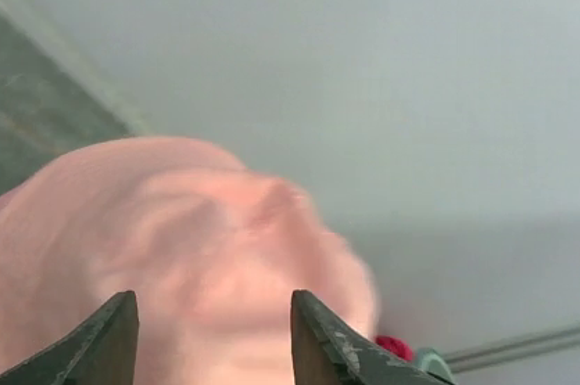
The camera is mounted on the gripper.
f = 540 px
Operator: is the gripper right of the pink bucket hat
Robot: yes
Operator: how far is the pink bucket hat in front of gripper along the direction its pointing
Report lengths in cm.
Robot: around 8.3 cm
